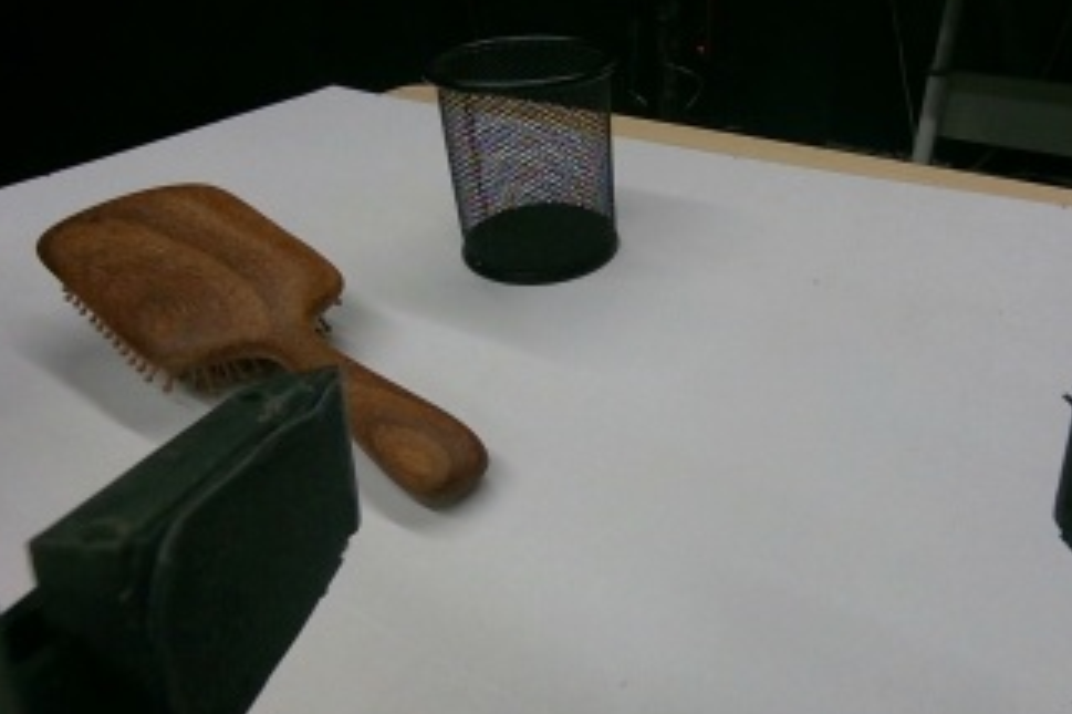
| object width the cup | 0.076 metres |
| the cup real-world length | 0.126 metres |
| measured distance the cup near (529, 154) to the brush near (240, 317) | 0.135 metres |
